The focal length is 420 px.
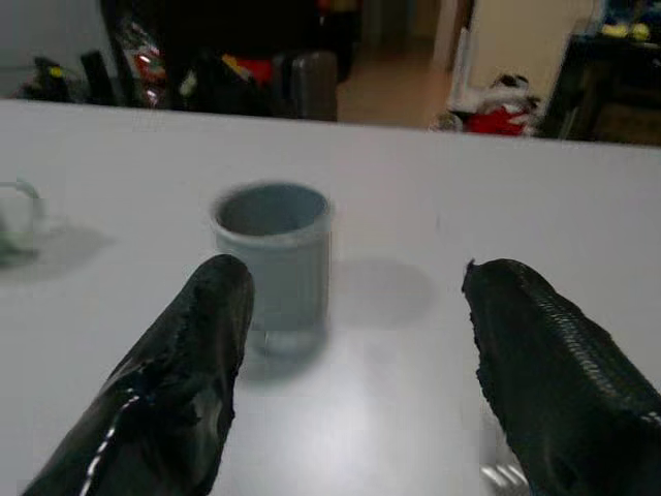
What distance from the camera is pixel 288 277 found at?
259mm

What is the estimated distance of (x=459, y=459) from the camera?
208mm

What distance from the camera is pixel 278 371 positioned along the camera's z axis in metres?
0.252

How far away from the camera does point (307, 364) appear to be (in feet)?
0.843

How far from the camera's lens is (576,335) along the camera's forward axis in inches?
2.61

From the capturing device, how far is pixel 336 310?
294mm

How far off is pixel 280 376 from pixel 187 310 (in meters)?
0.191

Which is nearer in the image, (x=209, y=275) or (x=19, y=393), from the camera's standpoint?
(x=209, y=275)

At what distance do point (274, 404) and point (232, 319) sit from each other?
169mm

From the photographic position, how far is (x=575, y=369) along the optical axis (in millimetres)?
62

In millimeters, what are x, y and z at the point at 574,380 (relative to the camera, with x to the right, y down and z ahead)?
(36, 20, 62)

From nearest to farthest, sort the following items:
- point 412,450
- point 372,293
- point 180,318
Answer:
point 180,318 < point 412,450 < point 372,293

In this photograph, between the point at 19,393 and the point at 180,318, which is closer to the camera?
the point at 180,318

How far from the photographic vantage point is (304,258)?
256 millimetres

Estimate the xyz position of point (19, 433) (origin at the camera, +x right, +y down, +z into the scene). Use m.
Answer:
(-0.160, 0.098, 0.217)

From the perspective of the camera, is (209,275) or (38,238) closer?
(209,275)

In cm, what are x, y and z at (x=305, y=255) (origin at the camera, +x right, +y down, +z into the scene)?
(-1.4, 0.8, 25.5)

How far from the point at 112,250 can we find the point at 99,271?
0.028m

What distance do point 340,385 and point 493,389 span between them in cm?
16.9

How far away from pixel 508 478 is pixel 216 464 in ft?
0.591

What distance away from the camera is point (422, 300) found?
30.6cm

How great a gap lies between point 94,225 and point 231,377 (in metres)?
0.359

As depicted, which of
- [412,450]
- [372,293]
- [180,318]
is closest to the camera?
[180,318]
